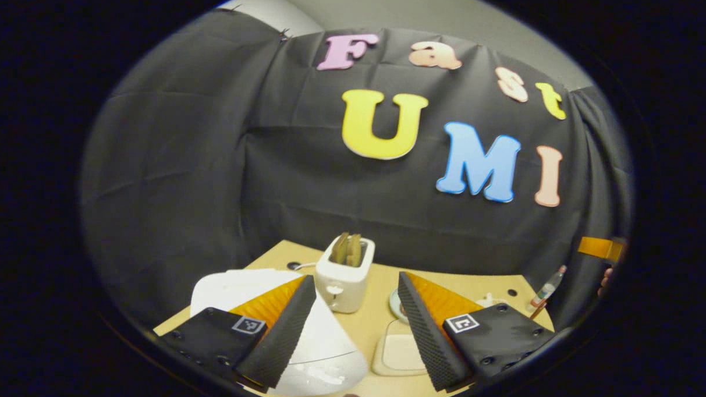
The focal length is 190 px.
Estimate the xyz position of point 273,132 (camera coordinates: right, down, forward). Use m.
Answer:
(-0.401, -0.379, 0.828)

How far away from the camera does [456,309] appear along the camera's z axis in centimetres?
7.6

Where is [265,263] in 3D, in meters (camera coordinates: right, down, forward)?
(-0.365, 0.311, 0.674)

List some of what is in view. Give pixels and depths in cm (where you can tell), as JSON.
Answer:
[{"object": "white domed rice cooker", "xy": [324, 345]}, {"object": "beige board", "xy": [398, 354]}, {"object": "white toaster", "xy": [347, 276], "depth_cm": 43.9}]

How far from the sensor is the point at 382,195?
2.543 feet

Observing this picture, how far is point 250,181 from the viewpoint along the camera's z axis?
912mm

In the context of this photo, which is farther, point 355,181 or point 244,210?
point 244,210

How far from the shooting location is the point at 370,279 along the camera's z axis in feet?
2.24

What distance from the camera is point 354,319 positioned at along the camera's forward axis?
45.8 centimetres

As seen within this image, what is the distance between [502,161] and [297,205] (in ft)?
3.19

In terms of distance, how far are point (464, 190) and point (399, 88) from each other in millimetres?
573

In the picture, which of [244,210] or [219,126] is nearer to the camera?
[219,126]

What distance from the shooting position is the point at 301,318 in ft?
0.32

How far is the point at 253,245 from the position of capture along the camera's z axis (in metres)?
1.01

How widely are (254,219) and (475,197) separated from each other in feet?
3.70

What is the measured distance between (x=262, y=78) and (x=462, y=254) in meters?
1.49

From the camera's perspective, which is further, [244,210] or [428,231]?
[244,210]

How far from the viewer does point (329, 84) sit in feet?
2.40
